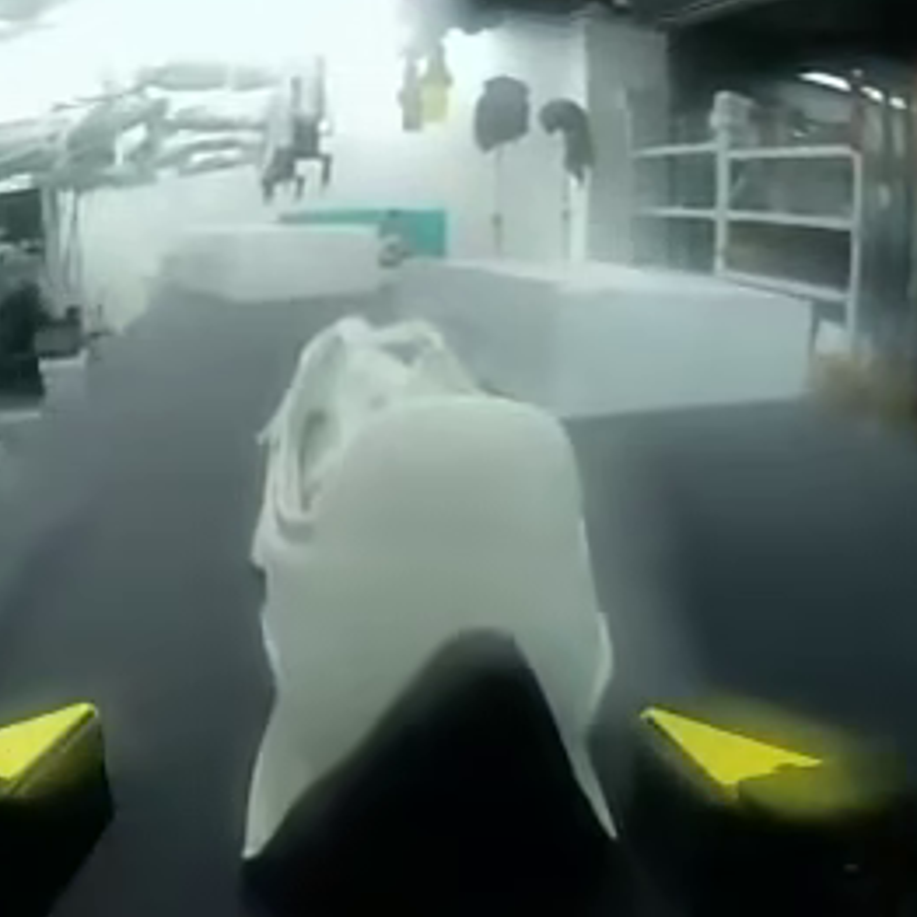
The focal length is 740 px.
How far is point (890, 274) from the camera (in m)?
2.840
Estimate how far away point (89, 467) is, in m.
0.450
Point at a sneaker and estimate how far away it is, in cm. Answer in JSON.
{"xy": [411, 554], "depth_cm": 13.0}
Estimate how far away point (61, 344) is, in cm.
330.8
